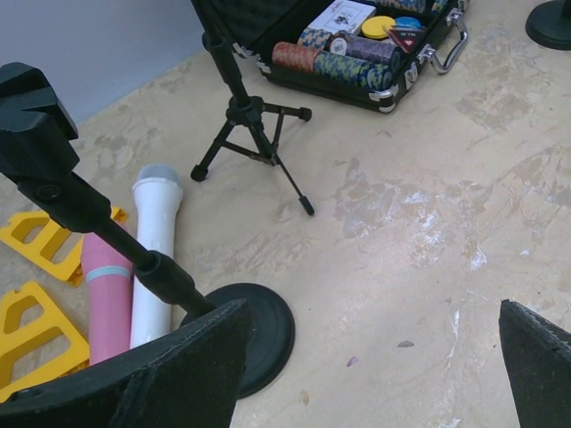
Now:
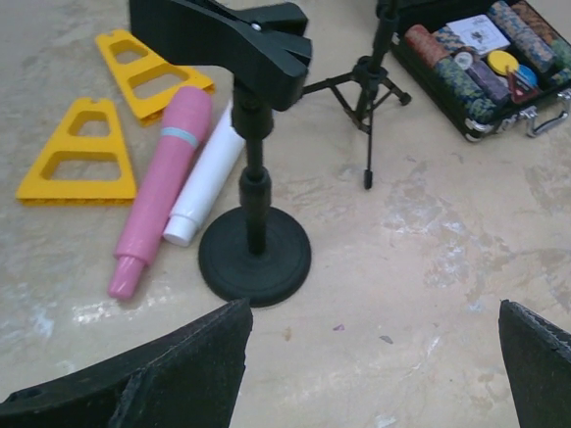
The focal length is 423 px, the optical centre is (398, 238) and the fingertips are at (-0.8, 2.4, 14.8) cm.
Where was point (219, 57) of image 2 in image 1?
out of view
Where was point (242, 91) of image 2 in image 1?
[23, 183]
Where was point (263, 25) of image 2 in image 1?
out of view
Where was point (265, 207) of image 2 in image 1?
[189, 288]
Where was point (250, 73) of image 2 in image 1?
out of view
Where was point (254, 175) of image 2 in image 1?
[144, 264]
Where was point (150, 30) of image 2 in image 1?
out of view
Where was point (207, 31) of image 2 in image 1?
out of view
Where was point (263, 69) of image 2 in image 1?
out of view
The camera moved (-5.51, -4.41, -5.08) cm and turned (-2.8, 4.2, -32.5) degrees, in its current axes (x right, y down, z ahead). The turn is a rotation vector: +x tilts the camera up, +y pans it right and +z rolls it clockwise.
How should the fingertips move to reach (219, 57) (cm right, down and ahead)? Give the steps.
In image 1: out of view, so can't triangulate
Depth by eye ~ 20.1 cm
Right of the camera = (x - centre x) * depth / focal length = (219 - 398) * 20.1 / 423 = -8.5 cm
Down from the camera = (y - centre y) * depth / focal length = (57 - 238) * 20.1 / 423 = -8.6 cm
From the fingertips = (right, down, depth) - fingertips = (-8.5, -8.6, 20.1) - (-0.8, 2.4, 14.8) = (-7.7, -11.0, 5.3) cm
Between the fingers? no
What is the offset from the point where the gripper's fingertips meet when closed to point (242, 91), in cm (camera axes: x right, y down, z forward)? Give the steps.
In image 1: (23, 183)
Lens distortion: small
Without the rotation = (23, 183) rotated by (2.8, -4.2, 32.5) degrees = (62, -61)
Disparity in x = 62 - 242 = -180 px
Pixels from centre = 62 - 398 = -336 px
Depth = (focal length * move right - pixels from centre * move ahead) / disparity = (423 * (-5.51) - (-336) * (-5.08)) / (-180) = (-2330.73 - 1706.88) / (-180) = -4037.61 / (-180) = 22.4 cm
Right of the camera = (x - centre x) * depth / focal length = (242 - 398) * 22.4 / 423 = -8.3 cm
Down from the camera = (y - centre y) * depth / focal length = (91 - 238) * 22.4 / 423 = -7.8 cm
From the fingertips = (right, down, depth) - fingertips = (-8.3, -7.8, 22.4) - (-0.8, 2.4, 14.8) = (-7.5, -10.2, 7.6) cm
Between the fingers? no
